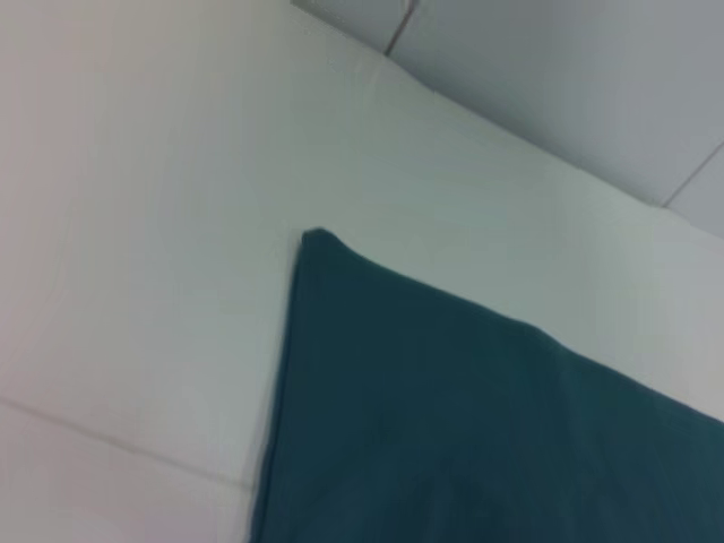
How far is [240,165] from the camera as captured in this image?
469 millimetres

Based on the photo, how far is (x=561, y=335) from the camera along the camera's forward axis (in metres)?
0.508

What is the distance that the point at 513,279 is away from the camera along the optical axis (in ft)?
1.748

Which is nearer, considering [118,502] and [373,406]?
[118,502]

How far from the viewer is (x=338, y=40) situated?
0.718 meters

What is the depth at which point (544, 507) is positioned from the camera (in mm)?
370

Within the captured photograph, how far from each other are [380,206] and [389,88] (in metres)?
0.221

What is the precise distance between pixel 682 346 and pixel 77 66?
51.8 cm

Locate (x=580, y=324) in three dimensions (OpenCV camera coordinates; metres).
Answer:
(0.175, 0.037, 0.534)

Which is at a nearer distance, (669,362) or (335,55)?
(669,362)

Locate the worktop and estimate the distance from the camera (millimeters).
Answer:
(136, 226), 378 millimeters

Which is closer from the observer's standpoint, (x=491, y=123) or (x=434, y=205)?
(x=434, y=205)

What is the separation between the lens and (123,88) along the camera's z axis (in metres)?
0.467

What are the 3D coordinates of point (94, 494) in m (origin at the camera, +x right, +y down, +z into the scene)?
(-0.098, 0.083, 0.263)

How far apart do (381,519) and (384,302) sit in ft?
0.484

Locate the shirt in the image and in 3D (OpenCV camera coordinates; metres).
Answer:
(475, 442), at (0.067, 0.092, 0.380)

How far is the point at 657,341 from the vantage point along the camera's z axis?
0.574 metres

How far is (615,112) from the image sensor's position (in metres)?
0.754

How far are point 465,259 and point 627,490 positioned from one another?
0.635 feet
